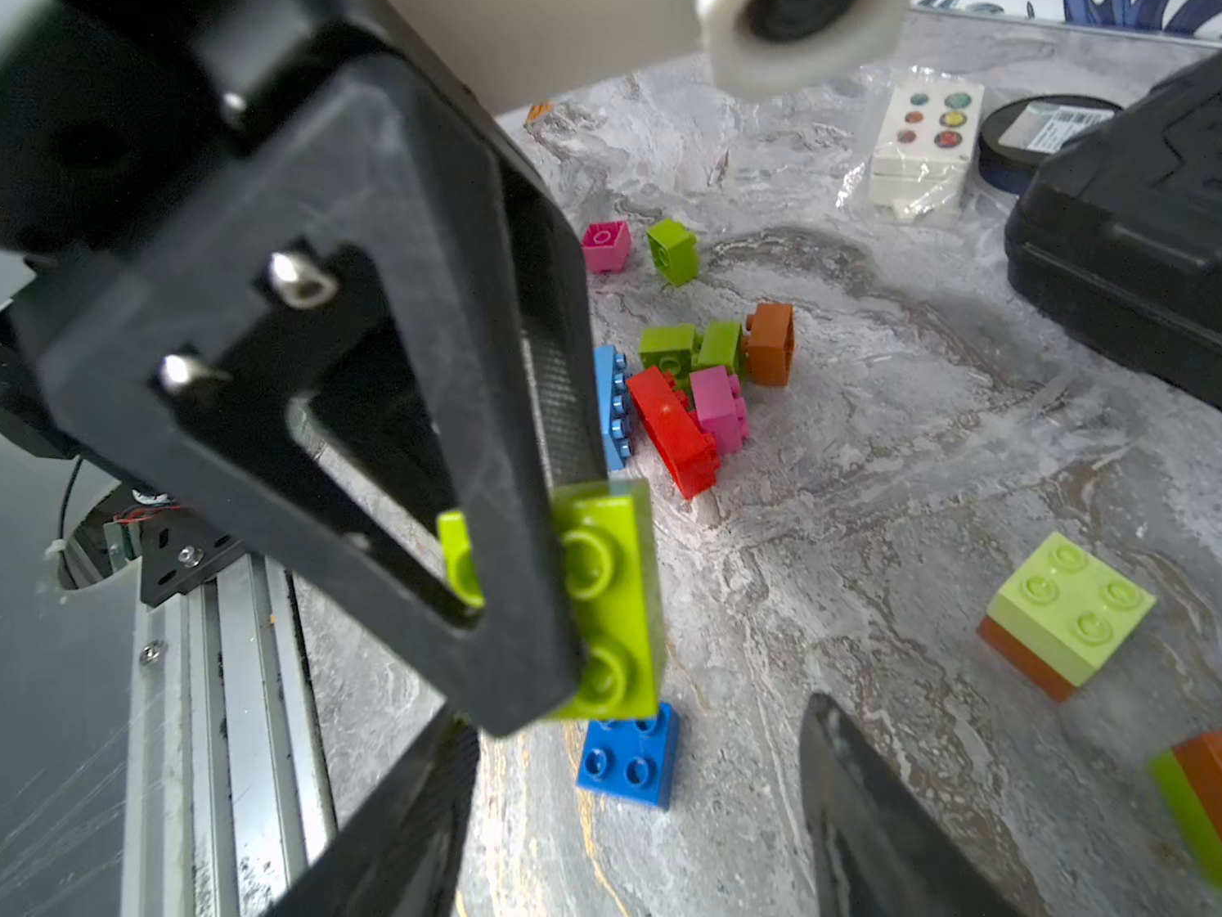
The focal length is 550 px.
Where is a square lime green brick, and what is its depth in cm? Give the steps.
Pixel: (1065, 604)
Endpoints: (1032, 650), (1104, 564)
Size in the image = sqrt((1104 - 1032)^2 + (650 - 564)^2) = 112 px
Actual size: about 3.6 cm
Distance = focal length * actual size / size in the image = 550 * 3.6 / 112 = 17.7 cm
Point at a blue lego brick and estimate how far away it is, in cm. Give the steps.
Pixel: (628, 748)
Endpoints: (585, 742), (674, 757)
Size in the image = sqrt((674 - 585)^2 + (757 - 742)^2) = 90 px
Actual size: about 3.4 cm
Distance = focal length * actual size / size in the image = 550 * 3.4 / 90 = 20.8 cm
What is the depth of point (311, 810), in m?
0.240
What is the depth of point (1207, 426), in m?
0.241
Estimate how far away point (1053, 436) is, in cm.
25.5
